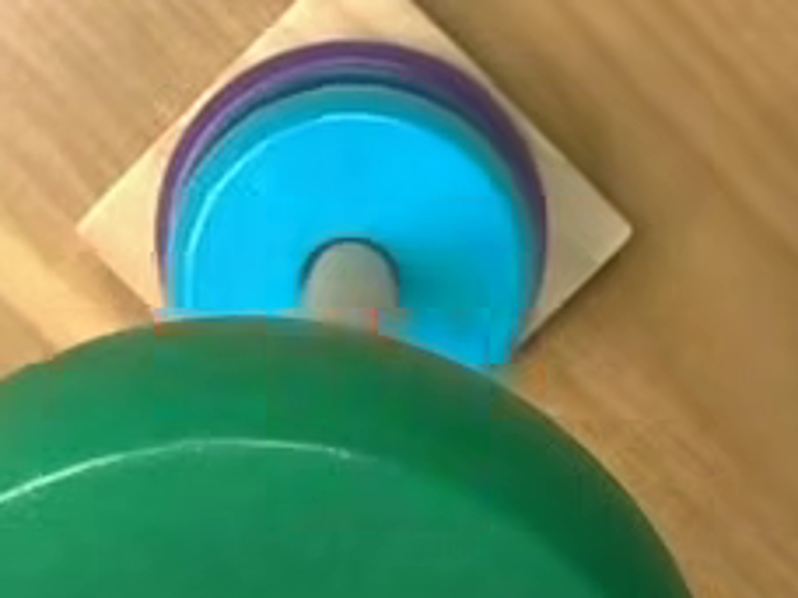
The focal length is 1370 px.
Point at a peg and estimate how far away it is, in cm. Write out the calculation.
Location: (344, 285)
Edge pixels: (305, 274), (397, 293)
Size in the image = sqrt((397 - 305)**2 + (293 - 274)**2) = 94 px
Actual size ~ 1.5 cm
Depth = focal length * actual size / size in the image = 1370 * 1.5 / 94 = 21.9 cm
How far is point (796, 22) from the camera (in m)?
0.291
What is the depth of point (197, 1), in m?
0.298
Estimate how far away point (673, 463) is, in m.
0.310
